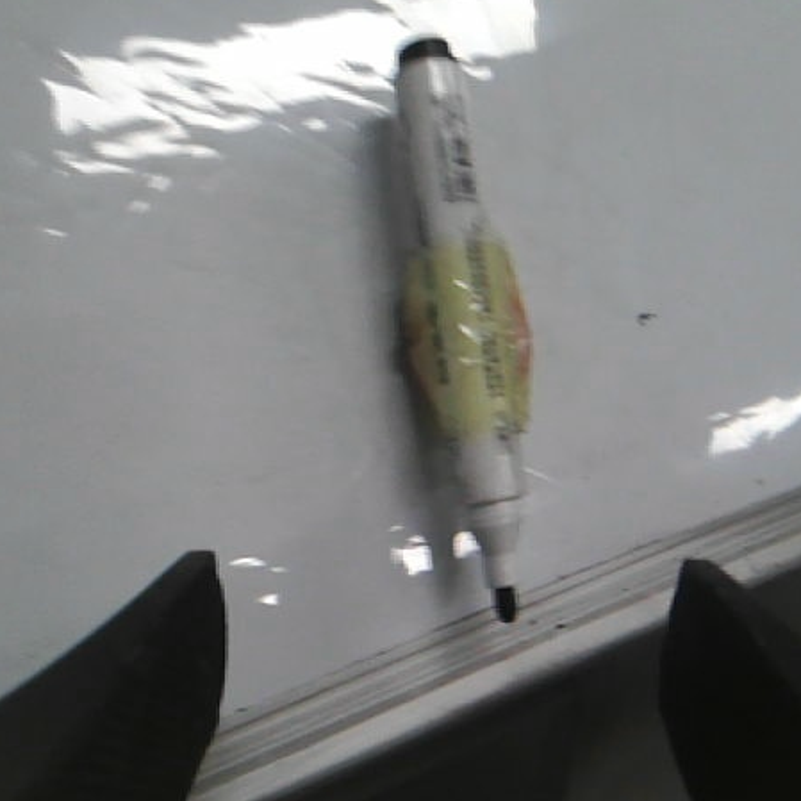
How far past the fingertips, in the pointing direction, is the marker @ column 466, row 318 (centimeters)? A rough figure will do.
About 8 centimeters

